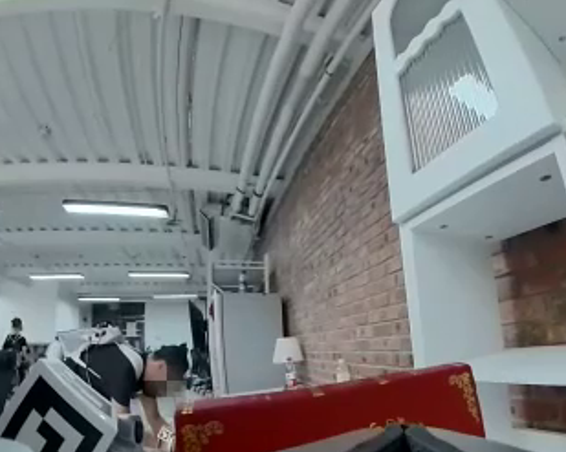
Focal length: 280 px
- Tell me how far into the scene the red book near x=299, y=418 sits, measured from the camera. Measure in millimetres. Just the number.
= 175
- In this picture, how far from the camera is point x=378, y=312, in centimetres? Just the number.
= 100.6
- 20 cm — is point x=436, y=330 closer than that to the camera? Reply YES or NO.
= NO
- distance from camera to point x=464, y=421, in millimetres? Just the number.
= 161
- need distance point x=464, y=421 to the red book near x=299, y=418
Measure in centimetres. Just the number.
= 14.5
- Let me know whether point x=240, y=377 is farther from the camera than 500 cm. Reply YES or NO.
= NO
